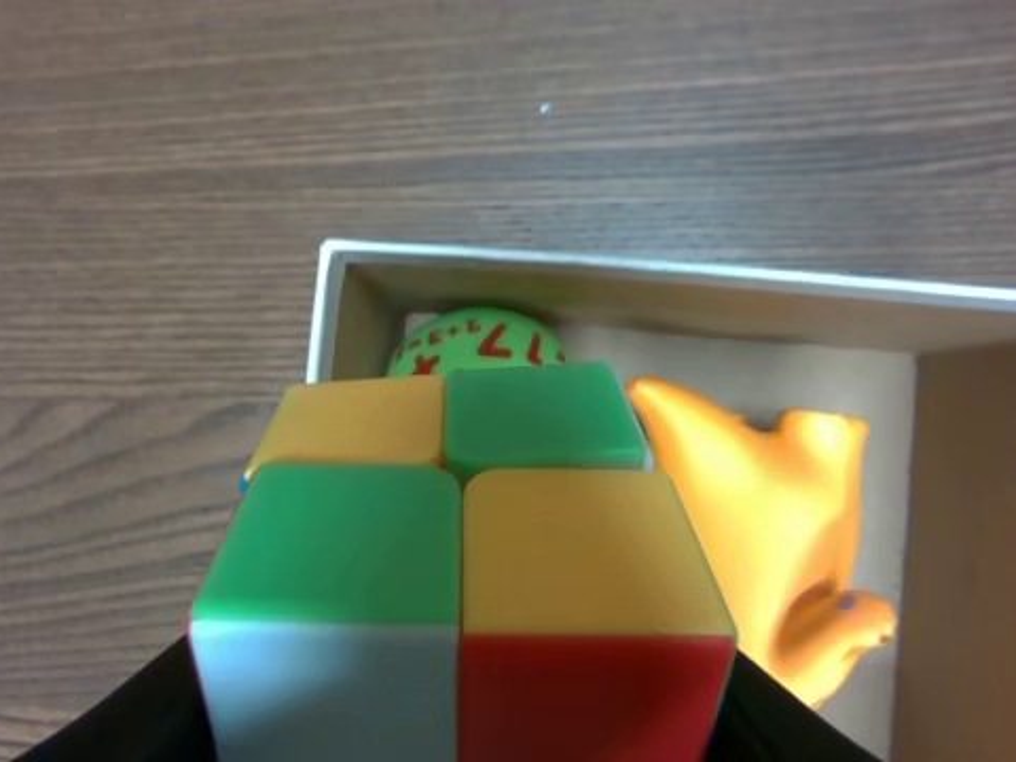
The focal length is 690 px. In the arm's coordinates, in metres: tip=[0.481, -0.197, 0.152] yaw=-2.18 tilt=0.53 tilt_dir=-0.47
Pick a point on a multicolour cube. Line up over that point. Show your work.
Multicolour cube: at (460, 610)
Where the gripper would land: (459, 626)
Offset right in the image ≈ 0.003 m
Offset up in the image ≈ 0.010 m
Image right, in the arm's axes = (cos(yaw), sin(yaw)) = (cos(-2.18), sin(-2.18)) = (-0.572, -0.820)
Image up, in the arm's axes = (-sin(yaw), cos(yaw)) = (0.820, -0.572)
Move = offset right × image right + offset up × image up = 0.003 × (-0.572, -0.820) + 0.010 × (0.820, -0.572) = (0.006, -0.008) m
Goal = tip + move = (0.481, -0.197) + (0.006, -0.008) = (0.487, -0.205) m
Length of the move = √(0.006² + (-0.008)²) = 0.010 m
Lined up before moving (within 0.02 m)? 0.010 < 0.02, so yes
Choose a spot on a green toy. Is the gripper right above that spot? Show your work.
Green toy: at (479, 337)
Where the gripper would land: (459, 626)
Offset right in the image ≈ -0.004 m
Offset up in the image ≈ 0.052 m
Image right, in the arm's axes = (cos(yaw), sin(yaw)) = (cos(-2.18), sin(-2.18)) = (-0.572, -0.820)
Image up, in the arm's axes = (-sin(yaw), cos(yaw)) = (0.820, -0.572)
Move = offset right × image right + offset up × image up = -0.004 × (-0.572, -0.820) + 0.052 × (0.820, -0.572) = (0.045, -0.026) m
Goal = tip + move = (0.481, -0.197) + (0.045, -0.026) = (0.526, -0.223) m
Length of the move = √(0.045² + (-0.026)²) = 0.052 m
Lined up (within 0.02 m)? 0.052 ≥ 0.02, so no
